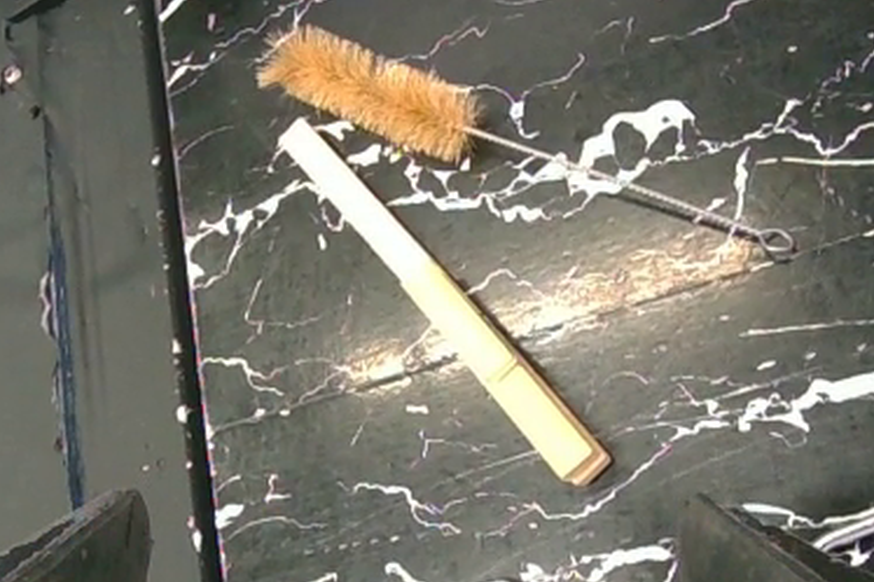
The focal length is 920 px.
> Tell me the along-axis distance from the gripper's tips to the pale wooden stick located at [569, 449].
roughly 0.081 m
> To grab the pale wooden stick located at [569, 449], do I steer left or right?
right
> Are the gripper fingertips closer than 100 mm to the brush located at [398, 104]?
no
